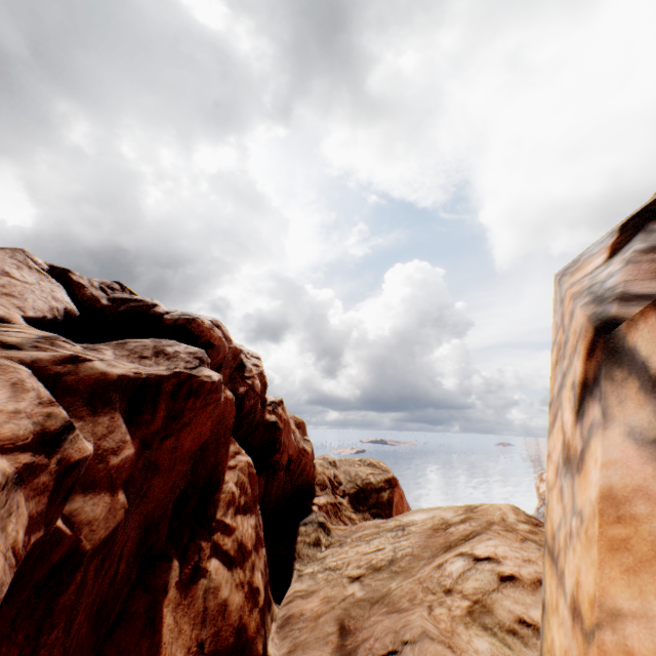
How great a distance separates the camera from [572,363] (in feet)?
16.2

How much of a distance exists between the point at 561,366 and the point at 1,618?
8.30 meters

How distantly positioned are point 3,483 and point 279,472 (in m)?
17.5

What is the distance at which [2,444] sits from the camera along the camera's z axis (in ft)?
9.17

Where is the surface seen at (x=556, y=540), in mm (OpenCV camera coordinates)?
(3096, 2888, 4453)

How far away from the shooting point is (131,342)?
403 inches

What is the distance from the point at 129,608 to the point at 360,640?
5.51m

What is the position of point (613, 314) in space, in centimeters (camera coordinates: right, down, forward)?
(345, -17, 396)

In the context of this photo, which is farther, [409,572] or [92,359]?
[409,572]

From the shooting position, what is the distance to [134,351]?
31.9 ft

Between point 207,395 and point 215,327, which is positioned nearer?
point 207,395

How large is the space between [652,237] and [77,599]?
10087 millimetres

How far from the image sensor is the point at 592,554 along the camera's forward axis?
3107mm

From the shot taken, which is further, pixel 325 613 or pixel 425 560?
pixel 425 560

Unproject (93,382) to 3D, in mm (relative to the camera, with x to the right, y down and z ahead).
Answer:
(-4435, 1038, 6211)

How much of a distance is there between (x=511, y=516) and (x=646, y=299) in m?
11.0

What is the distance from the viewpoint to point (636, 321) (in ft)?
10.0

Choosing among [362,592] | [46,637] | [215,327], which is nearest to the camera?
[46,637]

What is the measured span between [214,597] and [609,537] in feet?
28.6

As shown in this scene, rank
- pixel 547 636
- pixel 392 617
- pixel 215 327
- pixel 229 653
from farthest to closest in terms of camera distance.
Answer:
1. pixel 215 327
2. pixel 392 617
3. pixel 229 653
4. pixel 547 636

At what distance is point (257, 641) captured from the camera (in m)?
8.11

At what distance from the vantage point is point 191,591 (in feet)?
25.1

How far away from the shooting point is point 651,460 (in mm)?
2619
